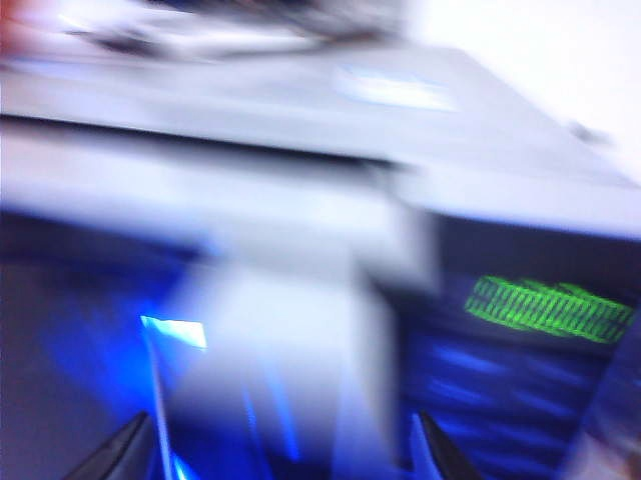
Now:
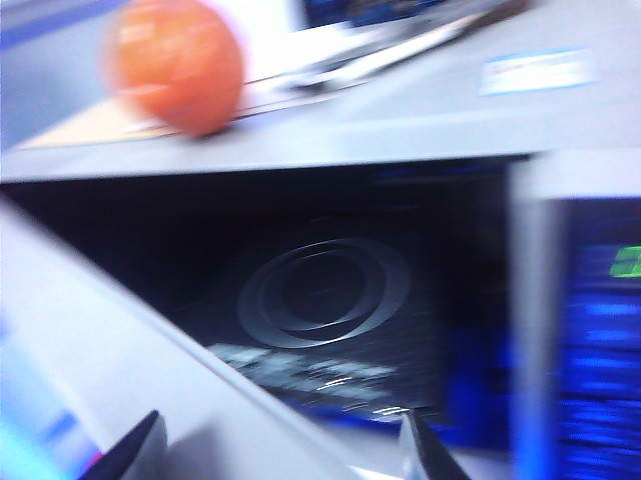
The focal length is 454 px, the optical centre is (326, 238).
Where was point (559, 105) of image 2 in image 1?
[418, 121]
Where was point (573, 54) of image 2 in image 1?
[426, 85]
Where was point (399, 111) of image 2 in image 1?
[240, 95]
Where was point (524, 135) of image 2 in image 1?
[384, 140]
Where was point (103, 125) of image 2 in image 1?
out of view
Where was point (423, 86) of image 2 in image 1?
[271, 80]
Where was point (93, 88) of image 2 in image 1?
out of view
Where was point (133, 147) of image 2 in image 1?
out of view
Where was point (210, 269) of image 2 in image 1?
out of view
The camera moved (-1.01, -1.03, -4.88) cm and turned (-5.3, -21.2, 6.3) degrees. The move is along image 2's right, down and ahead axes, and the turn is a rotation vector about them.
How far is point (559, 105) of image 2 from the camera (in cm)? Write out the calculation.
Same point in image 1: (418, 121)
Lens distortion: small
Without the rotation = (418, 121) rotated by (5.3, 21.2, -6.3) degrees = (604, 30)
Shift in y = 30 - 105 = -75 px
Pixels from centre = 30 - 238 = -208 px
Depth = (focal length · move down - pixels from centre · move ahead) / shift = (454 · (-1.03) - (-208) · (-4.88)) / (-75) = (-467.62 - 1015.04) / (-75) = -1482.66 / (-75) = 19.8 cm
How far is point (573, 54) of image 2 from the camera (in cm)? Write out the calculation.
Same point in image 1: (426, 85)
Lens distortion: small
Without the rotation = (426, 85) rotated by (5.3, 21.2, -6.3) degrees = (611, -17)
Shift in y = -17 - 54 = -71 px
Pixels from centre = -17 - 238 = -255 px
Depth = (focal length · move down - pixels from centre · move ahead) / shift = (454 · (-1.03) - (-255) · (-4.88)) / (-71) = (-467.62 - 1244.4) / (-71) = -1712.02 / (-71) = 24.1 cm
